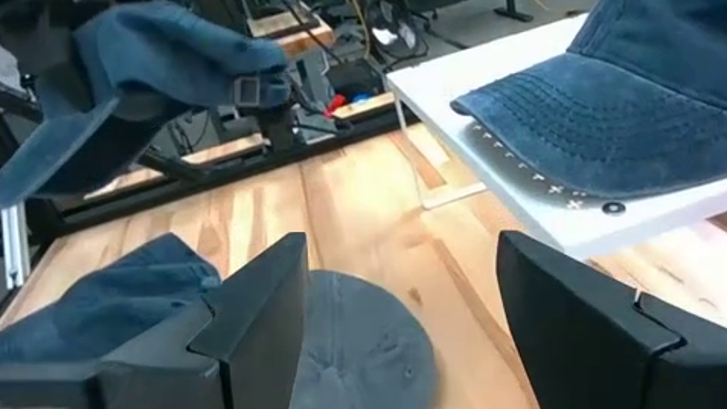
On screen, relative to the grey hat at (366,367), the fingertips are higher.
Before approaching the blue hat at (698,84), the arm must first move 14.0 cm right and 1.5 cm up.
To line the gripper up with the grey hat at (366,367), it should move 1.1 cm left and 18.2 cm down.
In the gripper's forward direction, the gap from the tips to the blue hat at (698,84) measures 12.7 cm.
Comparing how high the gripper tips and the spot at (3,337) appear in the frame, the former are higher.
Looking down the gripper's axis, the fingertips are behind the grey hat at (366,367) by 16.8 cm.
